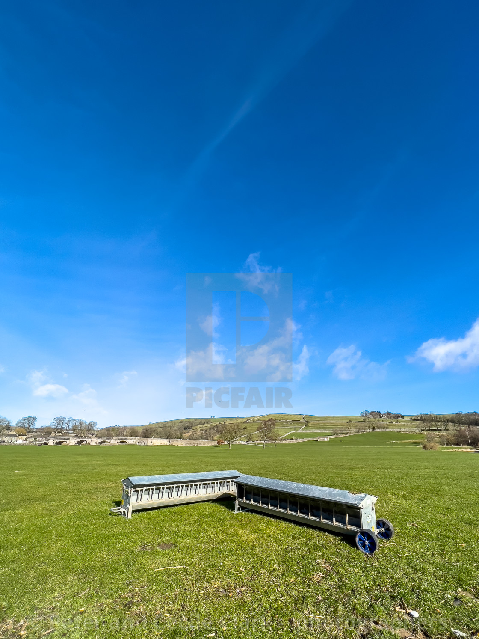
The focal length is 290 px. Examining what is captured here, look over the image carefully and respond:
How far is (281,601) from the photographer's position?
692cm

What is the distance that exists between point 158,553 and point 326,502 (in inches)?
247

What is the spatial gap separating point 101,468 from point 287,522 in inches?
1014

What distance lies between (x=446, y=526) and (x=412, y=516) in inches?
56.7

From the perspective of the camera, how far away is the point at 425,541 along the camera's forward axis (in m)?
10.3

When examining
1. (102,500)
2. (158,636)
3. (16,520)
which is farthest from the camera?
(102,500)

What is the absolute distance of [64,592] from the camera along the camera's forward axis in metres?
7.30

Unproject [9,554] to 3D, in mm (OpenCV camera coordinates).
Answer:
(-7572, 7706, 9633)

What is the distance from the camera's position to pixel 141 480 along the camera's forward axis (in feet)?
45.0

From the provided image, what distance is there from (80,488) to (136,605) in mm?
15679

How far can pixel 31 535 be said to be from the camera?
1117 cm

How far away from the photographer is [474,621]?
621cm

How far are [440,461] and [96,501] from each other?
42.0 meters

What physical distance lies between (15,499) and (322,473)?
2228 centimetres

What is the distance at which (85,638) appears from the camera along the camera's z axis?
5.79 meters

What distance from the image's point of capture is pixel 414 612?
6.50 metres

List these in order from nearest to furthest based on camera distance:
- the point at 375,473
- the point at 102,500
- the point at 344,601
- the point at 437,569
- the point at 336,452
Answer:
1. the point at 344,601
2. the point at 437,569
3. the point at 102,500
4. the point at 375,473
5. the point at 336,452

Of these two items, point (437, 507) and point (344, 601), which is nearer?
point (344, 601)

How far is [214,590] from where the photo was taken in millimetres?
7402

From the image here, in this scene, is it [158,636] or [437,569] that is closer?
[158,636]

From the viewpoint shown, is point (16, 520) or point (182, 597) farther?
point (16, 520)

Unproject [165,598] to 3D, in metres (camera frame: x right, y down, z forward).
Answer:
(-1.78, 6.70, 7.03)

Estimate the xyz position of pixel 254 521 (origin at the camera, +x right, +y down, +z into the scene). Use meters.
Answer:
(0.68, 8.96, 13.04)
